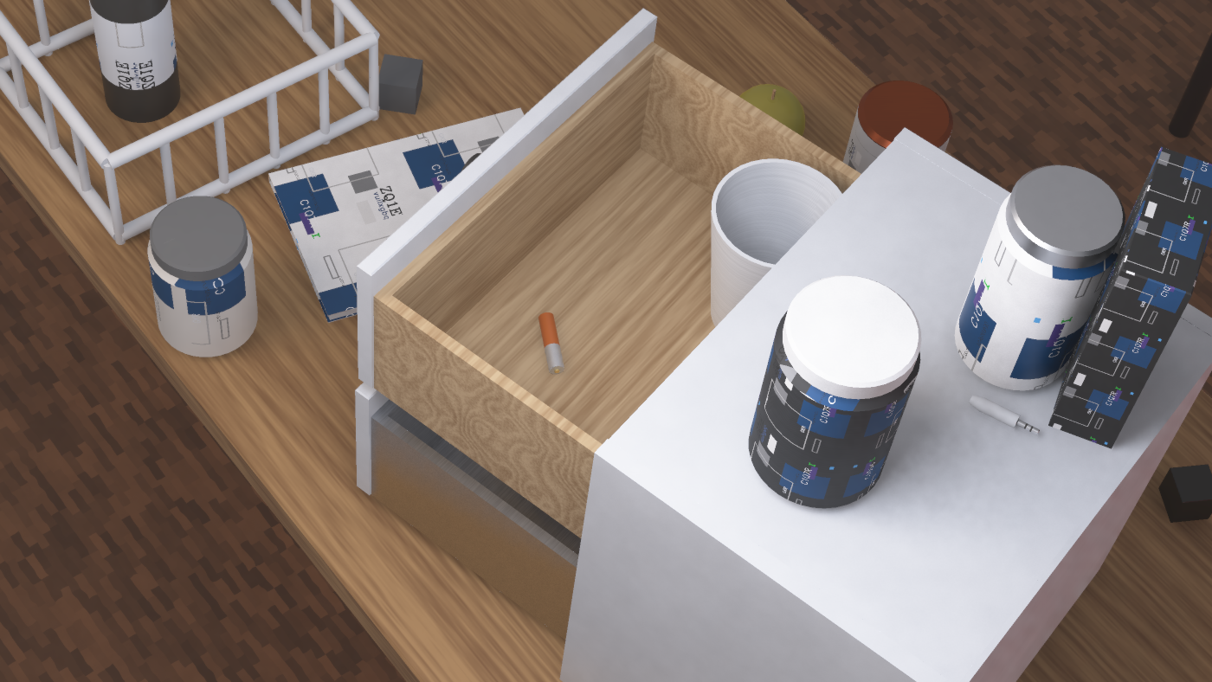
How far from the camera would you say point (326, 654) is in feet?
7.30

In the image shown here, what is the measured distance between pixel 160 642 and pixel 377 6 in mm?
760

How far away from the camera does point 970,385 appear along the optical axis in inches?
50.70

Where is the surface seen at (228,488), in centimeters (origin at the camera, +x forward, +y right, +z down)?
(232.7, -40.7, 15.9)

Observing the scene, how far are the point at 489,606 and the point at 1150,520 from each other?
1.619ft

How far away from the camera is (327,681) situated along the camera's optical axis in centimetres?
220.8

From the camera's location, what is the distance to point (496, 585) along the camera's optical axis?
1.50 m

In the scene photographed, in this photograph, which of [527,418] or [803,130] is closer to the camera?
[527,418]

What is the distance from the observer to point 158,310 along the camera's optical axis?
5.179 feet

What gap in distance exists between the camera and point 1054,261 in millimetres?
1184

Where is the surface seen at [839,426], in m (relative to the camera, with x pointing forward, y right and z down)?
(1.152, 0.125, 0.046)

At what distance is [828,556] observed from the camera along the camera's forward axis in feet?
3.98

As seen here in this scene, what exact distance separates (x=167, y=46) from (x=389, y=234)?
22.6 cm

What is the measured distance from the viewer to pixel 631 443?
1.24m

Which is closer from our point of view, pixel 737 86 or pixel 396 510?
pixel 396 510

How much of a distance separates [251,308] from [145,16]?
0.24 m

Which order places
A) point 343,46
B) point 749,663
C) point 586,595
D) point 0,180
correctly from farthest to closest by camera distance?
point 0,180
point 343,46
point 586,595
point 749,663
